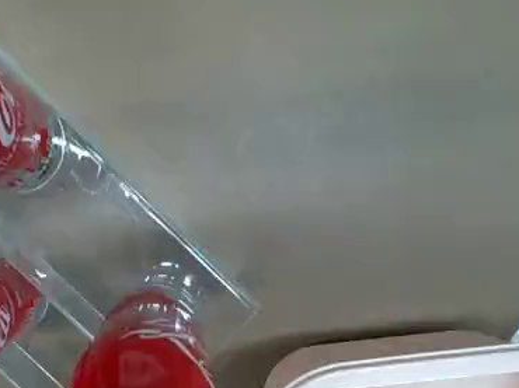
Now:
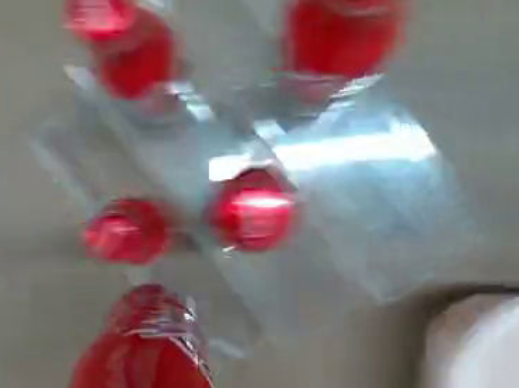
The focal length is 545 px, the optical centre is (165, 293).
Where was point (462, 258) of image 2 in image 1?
[278, 311]
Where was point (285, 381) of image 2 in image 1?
out of view
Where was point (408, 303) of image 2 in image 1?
[230, 367]
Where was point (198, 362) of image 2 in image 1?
moved
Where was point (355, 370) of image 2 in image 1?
out of view
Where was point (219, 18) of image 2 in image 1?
out of view
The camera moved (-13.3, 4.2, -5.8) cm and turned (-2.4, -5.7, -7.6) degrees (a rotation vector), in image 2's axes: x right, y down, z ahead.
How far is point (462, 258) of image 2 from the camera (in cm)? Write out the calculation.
Same point in image 1: (278, 311)
Lens distortion: small
With the camera's turn undone = (278, 311) rotated by (2.4, 5.7, 7.6) degrees = (334, 307)
Parallax in x = 334 - 462 = -128 px
Pixels from centre = 334 - 165 = 169 px
Depth = (focal length * move right - pixels from centre * move ahead) / parallax = (545 * (-13.3) - 169 * (-5.8)) / (-128) = (-7248.5 - (-980.2)) / (-128) = -6268.3 / (-128) = 49.0 cm
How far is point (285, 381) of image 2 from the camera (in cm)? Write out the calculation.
Same point in image 1: out of view, so can't triangulate
Estimated depth ≈ 53.4 cm
